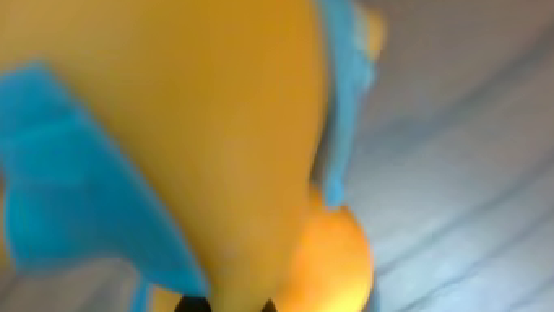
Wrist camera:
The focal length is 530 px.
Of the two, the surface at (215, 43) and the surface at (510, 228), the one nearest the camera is the surface at (215, 43).
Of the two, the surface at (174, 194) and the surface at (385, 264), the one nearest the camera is the surface at (174, 194).
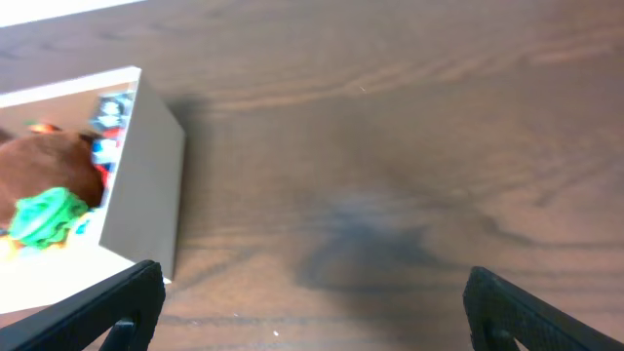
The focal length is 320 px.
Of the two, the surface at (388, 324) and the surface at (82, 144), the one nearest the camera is the surface at (388, 324).
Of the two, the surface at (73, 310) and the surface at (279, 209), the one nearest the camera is the surface at (73, 310).
